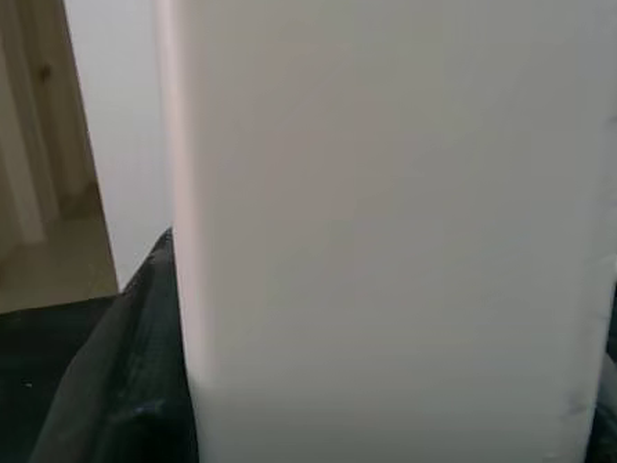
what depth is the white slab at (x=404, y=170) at Roughly 55 millimetres.
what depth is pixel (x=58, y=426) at Roughly 57 millimetres.
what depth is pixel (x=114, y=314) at Roughly 67 millimetres.
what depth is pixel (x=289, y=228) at Roughly 55 millimetres.
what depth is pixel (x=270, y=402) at Roughly 59 millimetres.
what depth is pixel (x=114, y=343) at Roughly 62 millimetres.
